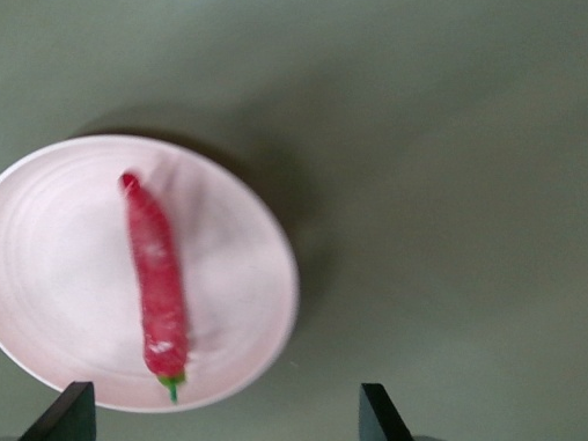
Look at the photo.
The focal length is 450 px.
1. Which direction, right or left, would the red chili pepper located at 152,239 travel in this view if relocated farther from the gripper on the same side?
Left
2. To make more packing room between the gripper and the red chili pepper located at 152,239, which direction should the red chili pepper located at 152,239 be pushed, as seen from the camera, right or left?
Left
